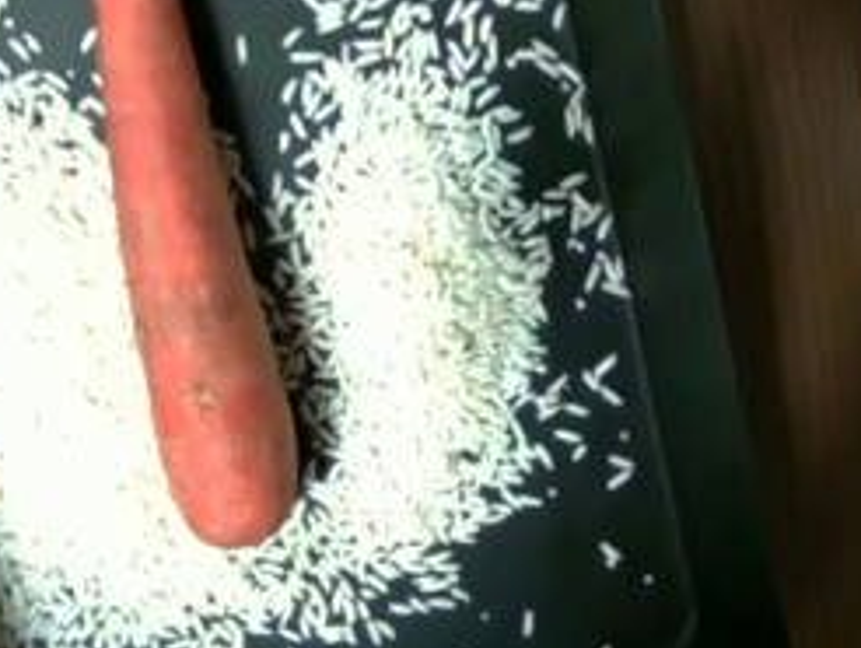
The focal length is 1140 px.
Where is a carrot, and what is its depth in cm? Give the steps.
Location: (197, 316)
Opposite edges: (121, 242), (231, 220)
Span in pixels = sqrt((231 - 121)^2 + (242 - 220)^2) = 112 px
Actual span: about 2.3 cm
Distance from the camera = focal length * actual span / span in pixels = 1140 * 2.3 / 112 = 23.4 cm
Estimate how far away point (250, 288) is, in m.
0.248
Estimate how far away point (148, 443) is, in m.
0.261
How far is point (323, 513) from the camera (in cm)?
26.9
